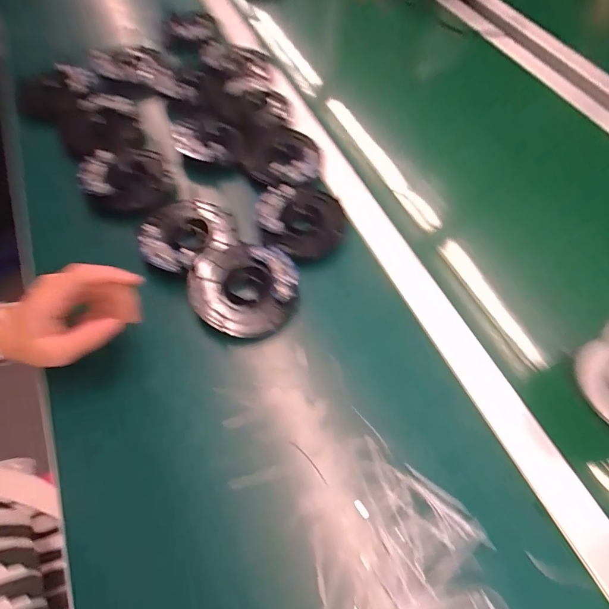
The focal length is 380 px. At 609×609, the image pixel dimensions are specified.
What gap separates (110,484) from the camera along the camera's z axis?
0.954ft

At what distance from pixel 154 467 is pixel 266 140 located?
38.8 centimetres

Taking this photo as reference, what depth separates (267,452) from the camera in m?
0.309

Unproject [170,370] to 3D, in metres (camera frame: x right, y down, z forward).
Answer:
(-0.123, 0.060, 0.344)

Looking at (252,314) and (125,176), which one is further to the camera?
(125,176)

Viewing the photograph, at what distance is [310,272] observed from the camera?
43.2 centimetres

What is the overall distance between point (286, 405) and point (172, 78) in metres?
0.482

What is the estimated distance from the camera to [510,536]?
300mm

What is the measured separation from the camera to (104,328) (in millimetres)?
296

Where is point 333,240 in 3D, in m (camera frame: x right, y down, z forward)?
(0.032, -0.072, 0.421)

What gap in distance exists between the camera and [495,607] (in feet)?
0.876

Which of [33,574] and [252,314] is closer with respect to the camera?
[33,574]

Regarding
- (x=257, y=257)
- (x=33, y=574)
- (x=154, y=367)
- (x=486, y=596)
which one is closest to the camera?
(x=33, y=574)

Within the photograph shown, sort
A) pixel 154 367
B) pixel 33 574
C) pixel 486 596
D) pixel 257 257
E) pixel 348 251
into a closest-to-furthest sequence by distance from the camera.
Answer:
pixel 33 574 < pixel 486 596 < pixel 154 367 < pixel 257 257 < pixel 348 251

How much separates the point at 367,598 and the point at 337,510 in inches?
2.27

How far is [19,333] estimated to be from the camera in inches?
11.14

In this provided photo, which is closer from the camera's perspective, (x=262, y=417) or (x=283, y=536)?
(x=283, y=536)

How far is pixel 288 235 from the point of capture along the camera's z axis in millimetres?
406

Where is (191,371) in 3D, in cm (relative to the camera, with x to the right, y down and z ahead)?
(-10.3, 6.1, 34.4)

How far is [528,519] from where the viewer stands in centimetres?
30.6

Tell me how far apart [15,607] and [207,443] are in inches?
5.54

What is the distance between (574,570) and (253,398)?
279 millimetres
